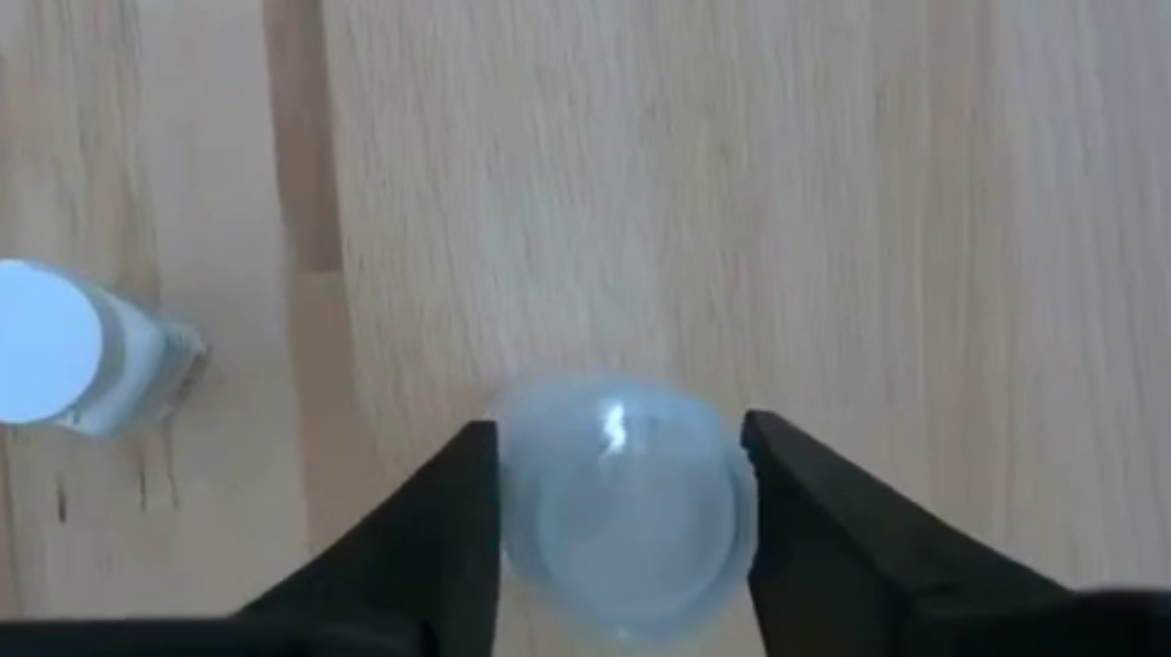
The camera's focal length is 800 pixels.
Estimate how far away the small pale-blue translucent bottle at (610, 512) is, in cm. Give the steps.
Physical size ≈ 3.1 cm
Edges: (501, 519), (757, 503)
Size in pixels = √((757 − 501)² + (519 − 503)²) = 256 px
Depth = focal length × physical size ÷ size in pixels = 800 × 3.1 ÷ 256 = 9.7 cm
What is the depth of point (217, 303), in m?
0.28
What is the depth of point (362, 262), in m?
0.15
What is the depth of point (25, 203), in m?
0.28
